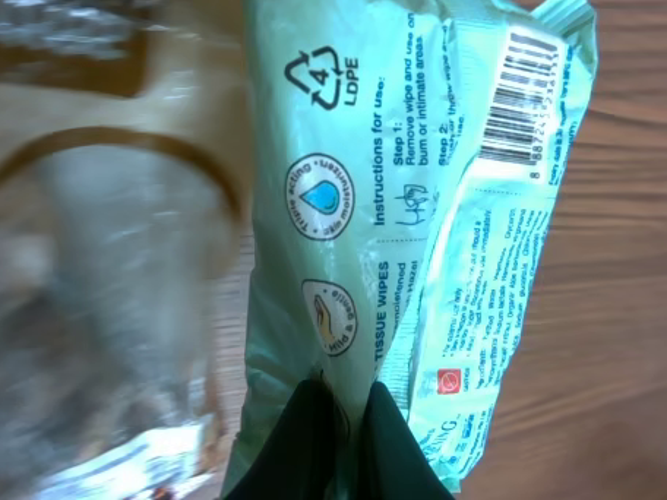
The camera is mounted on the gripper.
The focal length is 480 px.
Right or left: which direction should I push the barcode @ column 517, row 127 to close its gap with the photo's centre line? left
Moving the barcode the greatest distance sideways to touch a side border, which border, right or left, would it touch? left
